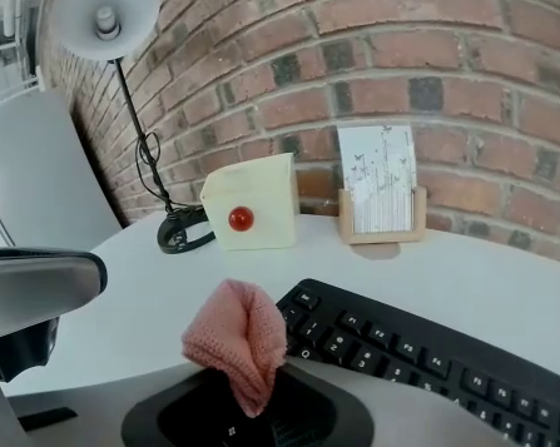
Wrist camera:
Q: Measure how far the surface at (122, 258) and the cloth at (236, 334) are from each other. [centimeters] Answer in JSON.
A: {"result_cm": 39.1}
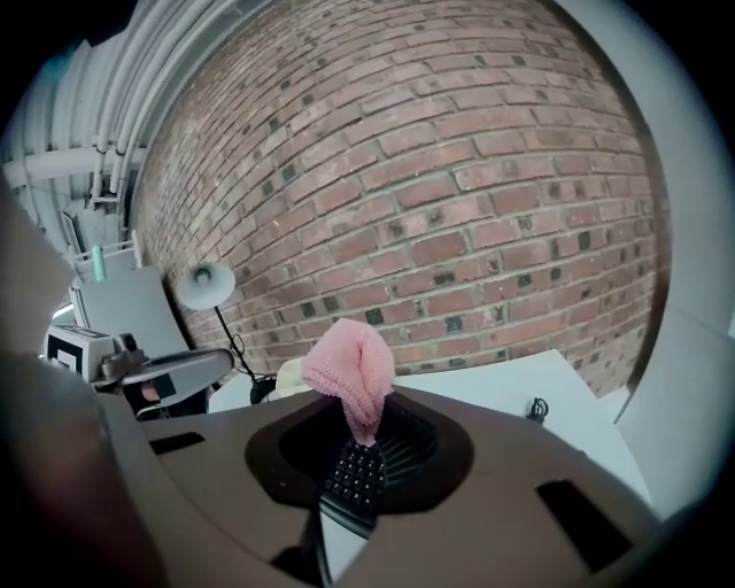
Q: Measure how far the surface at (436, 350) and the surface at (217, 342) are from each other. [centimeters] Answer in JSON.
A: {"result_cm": 96.6}
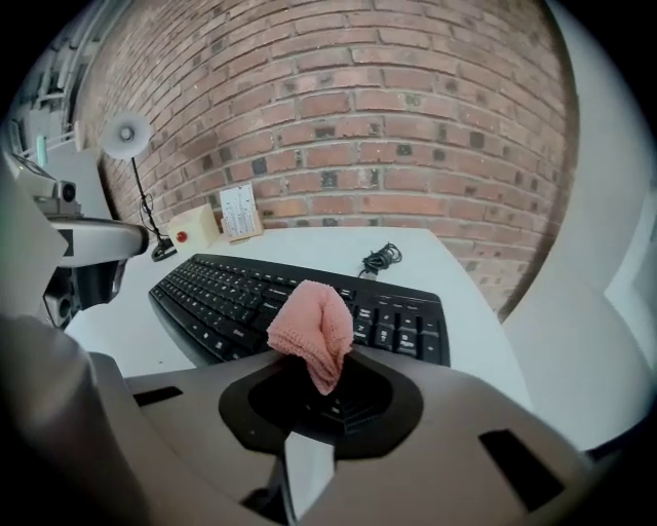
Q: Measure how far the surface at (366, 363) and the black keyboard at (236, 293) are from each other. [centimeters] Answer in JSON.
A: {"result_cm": 16.2}
